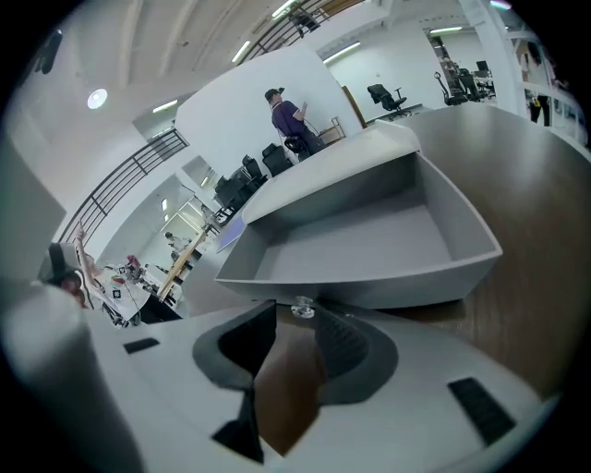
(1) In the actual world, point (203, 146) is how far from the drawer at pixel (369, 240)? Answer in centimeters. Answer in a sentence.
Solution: They're about 495.4 centimeters apart.
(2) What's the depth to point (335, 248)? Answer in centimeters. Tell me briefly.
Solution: About 15.7 centimeters from the camera.
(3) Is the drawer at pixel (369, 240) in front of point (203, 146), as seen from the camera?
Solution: yes
